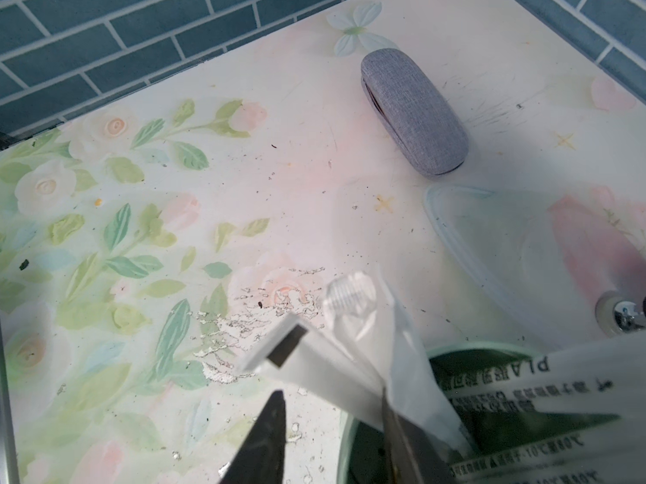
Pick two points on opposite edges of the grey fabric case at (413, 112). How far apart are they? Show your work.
Real span ~ 15.7 cm
Endpoints: (372, 52), (453, 169)
Apparent span = sqrt((453 - 372)**2 + (169 - 52)**2) = 142 px
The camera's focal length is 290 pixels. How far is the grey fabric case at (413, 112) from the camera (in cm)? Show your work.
Depth = focal length * real span / apparent span = 290 * 15.7 / 142 = 32.1 cm
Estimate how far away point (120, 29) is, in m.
0.360
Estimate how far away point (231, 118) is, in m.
0.349
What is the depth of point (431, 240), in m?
0.288
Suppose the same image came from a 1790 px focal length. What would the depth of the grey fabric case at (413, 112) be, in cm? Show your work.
Depth = focal length * real span / apparent span = 1790 * 15.7 / 142 = 197.9 cm
